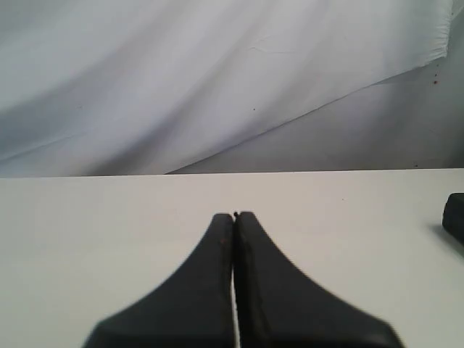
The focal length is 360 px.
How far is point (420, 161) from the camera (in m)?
1.136
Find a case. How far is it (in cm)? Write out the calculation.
Pixel: (456, 216)
Edges: (453, 193), (453, 235)
Span in pixels = 235 - 193 = 42 px
Actual span ≈ 6.2 cm
Distance from the camera = focal length * actual span / span in pixels = 360 * 6.2 / 42 = 53.1 cm
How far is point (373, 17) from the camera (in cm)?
92.6
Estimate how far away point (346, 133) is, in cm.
104.1
